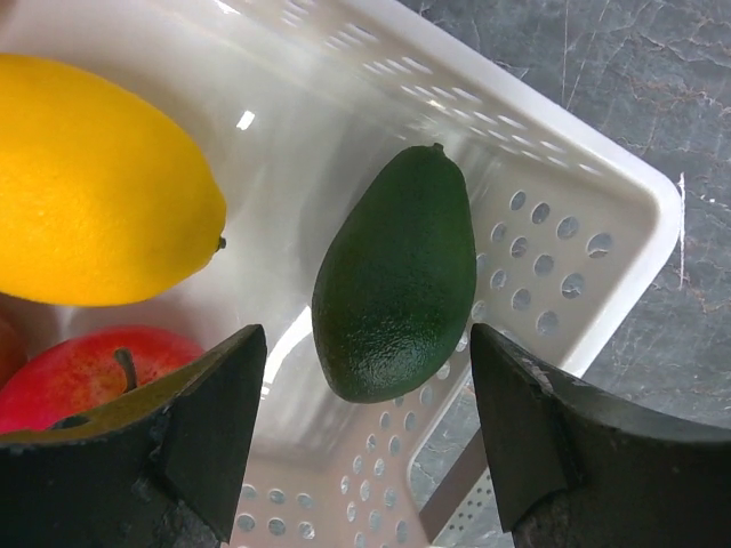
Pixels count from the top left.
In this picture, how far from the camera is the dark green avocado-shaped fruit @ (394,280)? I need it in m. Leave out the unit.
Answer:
0.145
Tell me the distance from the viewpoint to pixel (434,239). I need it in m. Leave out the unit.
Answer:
0.147
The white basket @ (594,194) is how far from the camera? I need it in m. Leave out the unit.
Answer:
0.140
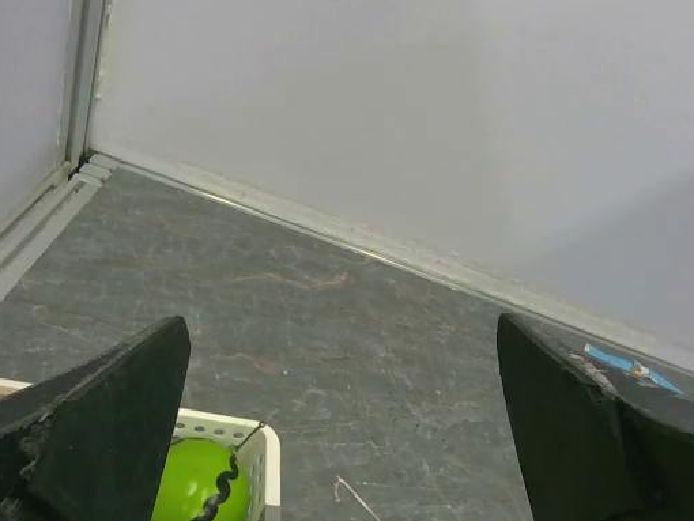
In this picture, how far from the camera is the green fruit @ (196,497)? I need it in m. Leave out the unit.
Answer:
0.343
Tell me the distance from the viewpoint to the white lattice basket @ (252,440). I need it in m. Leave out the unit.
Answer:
0.400
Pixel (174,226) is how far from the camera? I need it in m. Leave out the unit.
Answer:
0.675
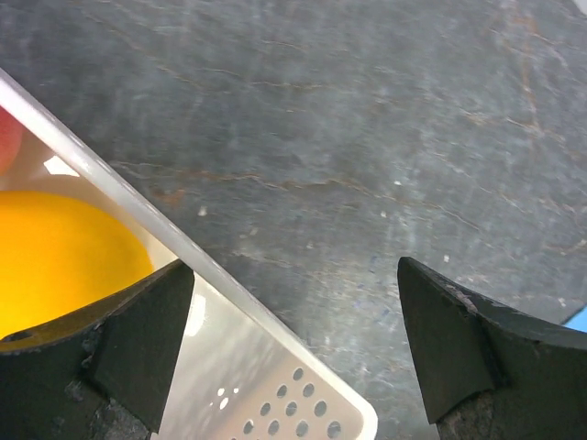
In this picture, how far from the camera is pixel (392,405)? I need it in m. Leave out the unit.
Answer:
0.291
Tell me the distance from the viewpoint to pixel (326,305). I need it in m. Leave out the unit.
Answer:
0.249
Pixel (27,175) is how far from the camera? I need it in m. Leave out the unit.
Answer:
0.172
